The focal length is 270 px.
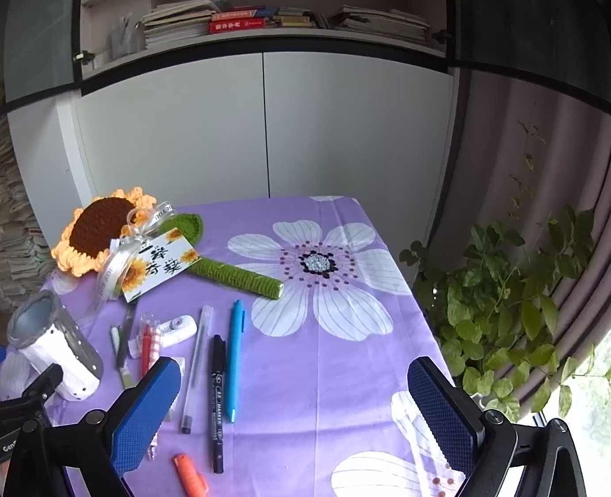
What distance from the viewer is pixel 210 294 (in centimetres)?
31.5

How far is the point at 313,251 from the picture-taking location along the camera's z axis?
1.256ft

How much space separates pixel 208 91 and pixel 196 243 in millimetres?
414

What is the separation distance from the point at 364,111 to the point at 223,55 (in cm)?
38.0

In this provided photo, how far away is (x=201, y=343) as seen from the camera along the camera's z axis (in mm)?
253

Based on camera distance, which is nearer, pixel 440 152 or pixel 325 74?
pixel 325 74

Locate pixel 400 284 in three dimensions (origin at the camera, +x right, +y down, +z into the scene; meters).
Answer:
(0.121, 0.044, 0.333)

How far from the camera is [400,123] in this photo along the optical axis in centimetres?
67.1

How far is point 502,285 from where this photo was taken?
408 mm

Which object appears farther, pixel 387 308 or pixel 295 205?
pixel 295 205

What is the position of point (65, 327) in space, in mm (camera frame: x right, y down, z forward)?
(-221, 65, 171)

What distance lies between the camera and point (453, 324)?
0.415m

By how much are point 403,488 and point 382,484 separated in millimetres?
19

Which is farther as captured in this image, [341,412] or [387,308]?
[387,308]

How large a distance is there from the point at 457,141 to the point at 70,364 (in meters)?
0.987

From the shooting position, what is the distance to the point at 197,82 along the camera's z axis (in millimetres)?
539

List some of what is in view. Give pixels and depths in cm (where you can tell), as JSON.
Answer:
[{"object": "blue pen", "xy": [233, 357], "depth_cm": 23.4}, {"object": "orange highlighter", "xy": [197, 492], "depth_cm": 12.7}, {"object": "pen holder", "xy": [58, 348]}, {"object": "white correction tape", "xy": [180, 328], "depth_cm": 25.1}, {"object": "crocheted sunflower", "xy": [97, 233], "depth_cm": 32.8}, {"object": "leafy plant", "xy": [518, 309], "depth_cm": 44.5}]

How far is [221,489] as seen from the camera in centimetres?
13.8
